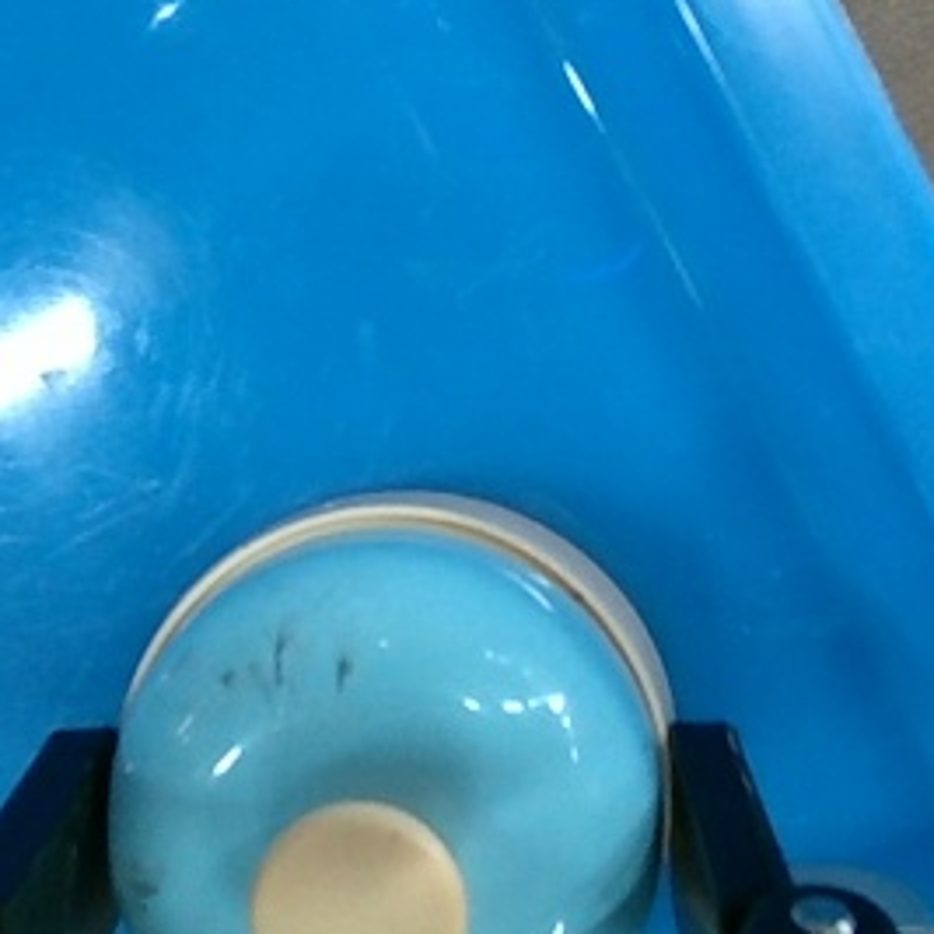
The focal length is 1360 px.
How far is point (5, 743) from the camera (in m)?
0.170
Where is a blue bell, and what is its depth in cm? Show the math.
Position in the image: (390, 792)
Edges: (110, 802), (666, 802)
Size in the image = 666 − 110 = 556 px
True size ≈ 5.3 cm
Distance = focal length × true size ÷ size in the image = 1360 × 5.3 ÷ 556 = 13.0 cm
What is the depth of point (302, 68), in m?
0.161
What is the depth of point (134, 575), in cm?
16.7
